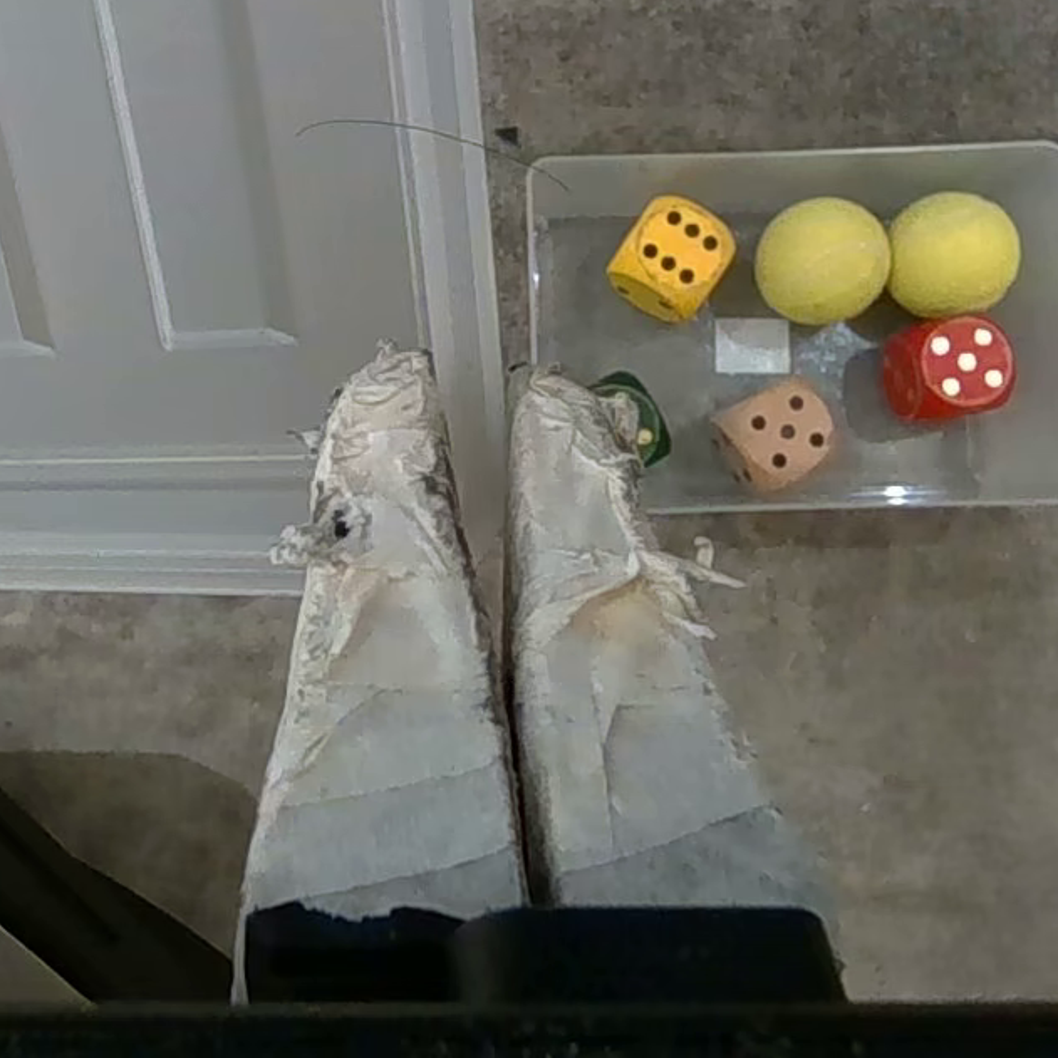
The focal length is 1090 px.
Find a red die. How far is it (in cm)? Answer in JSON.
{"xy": [951, 356], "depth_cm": 55.6}
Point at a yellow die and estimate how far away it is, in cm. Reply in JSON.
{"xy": [668, 267], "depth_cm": 57.2}
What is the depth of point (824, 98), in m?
0.622
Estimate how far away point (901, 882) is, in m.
0.599
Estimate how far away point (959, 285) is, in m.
0.555
